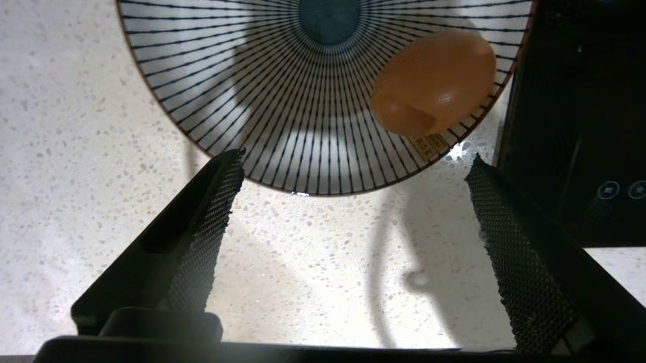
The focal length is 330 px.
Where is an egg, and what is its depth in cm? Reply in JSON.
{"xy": [434, 88], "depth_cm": 14.0}
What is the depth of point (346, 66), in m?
0.17
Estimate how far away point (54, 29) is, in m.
0.17
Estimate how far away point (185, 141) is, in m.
0.19
